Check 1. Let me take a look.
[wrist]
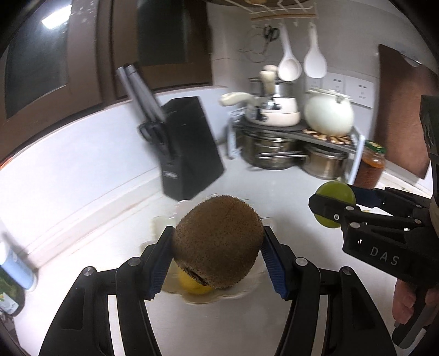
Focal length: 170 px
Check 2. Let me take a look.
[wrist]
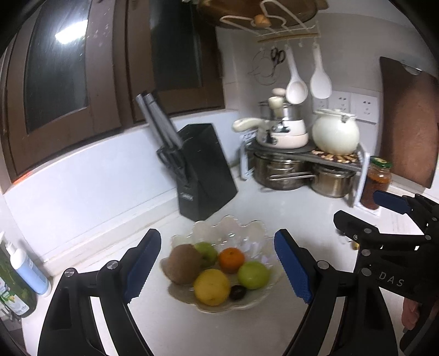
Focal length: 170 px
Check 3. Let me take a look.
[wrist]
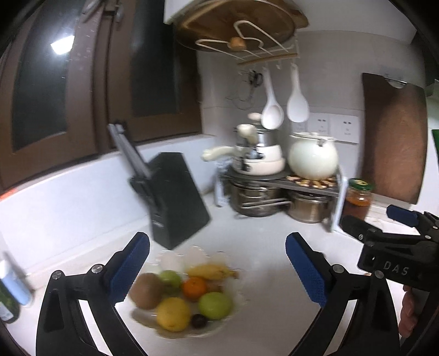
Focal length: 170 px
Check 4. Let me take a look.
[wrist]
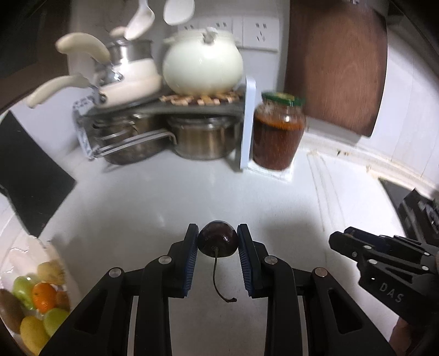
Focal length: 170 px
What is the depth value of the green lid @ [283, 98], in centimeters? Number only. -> 23.7
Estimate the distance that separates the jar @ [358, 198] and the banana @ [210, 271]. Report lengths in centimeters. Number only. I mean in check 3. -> 40.8
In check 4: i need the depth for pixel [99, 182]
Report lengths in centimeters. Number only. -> 29.3
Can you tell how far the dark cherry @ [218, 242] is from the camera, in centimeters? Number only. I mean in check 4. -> 10.6
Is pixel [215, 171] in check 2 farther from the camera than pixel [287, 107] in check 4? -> yes
